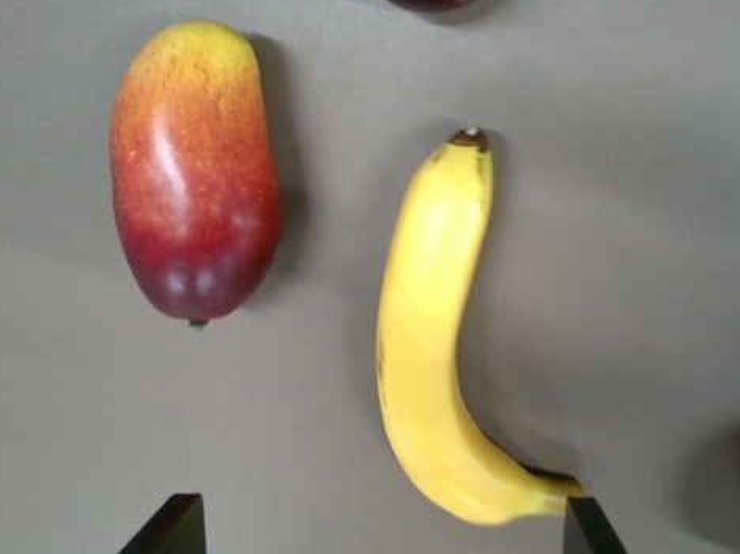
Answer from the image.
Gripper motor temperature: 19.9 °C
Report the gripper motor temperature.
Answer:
The gripper motor temperature is 19.9 °C.
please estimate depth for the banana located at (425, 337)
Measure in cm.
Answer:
around 25.2 cm
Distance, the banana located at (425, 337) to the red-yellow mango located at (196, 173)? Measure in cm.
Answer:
around 11.0 cm
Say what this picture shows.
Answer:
The picture shows a mango and a banana lying on a grey surface, with the dark tips of a gripper at the bottom edge.
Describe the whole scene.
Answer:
A red and yellow mango and a curved yellow banana lie on a plain grey surface, with the mango to the left of the banana. A sliver of a dark reddish object shows at the top edge. Two dark gripper fingertips poke in from the bottom of the view.
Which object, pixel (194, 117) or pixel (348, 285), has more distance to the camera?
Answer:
pixel (348, 285)
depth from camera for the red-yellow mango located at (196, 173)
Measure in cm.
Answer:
around 23.6 cm
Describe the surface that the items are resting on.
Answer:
The items are resting on a plain, smooth grey surface.
